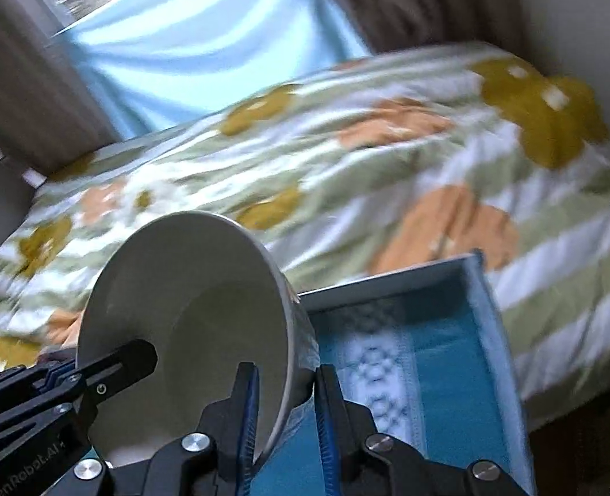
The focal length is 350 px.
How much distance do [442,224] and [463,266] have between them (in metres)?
0.298

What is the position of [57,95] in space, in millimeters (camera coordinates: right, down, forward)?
(-969, -651, 1066)

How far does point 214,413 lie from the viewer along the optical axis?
0.086 meters

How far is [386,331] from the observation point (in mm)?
331

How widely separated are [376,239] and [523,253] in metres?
0.264

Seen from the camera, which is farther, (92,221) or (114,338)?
(92,221)

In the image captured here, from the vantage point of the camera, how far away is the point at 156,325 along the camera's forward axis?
0.154m

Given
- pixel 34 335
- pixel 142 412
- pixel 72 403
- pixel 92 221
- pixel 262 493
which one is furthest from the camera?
pixel 92 221

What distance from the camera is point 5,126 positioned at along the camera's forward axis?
3.476 feet

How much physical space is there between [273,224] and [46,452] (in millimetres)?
619

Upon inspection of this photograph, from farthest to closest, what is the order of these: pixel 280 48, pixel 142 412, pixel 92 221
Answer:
1. pixel 280 48
2. pixel 92 221
3. pixel 142 412

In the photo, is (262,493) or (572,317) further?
(572,317)

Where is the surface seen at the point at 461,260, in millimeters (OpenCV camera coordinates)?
(146, 9, 308)

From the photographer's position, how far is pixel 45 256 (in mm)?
973

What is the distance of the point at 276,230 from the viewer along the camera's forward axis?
0.667 m

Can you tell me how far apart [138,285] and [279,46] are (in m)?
1.339

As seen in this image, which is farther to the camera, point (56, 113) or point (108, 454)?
point (56, 113)

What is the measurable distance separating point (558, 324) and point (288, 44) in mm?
1276

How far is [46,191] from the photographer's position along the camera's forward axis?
1191 mm

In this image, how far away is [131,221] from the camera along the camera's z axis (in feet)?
3.136

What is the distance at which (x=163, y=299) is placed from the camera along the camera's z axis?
152 millimetres

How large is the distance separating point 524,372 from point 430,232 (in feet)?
0.931

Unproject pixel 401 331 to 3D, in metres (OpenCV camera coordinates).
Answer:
(0.094, 0.079, 0.325)
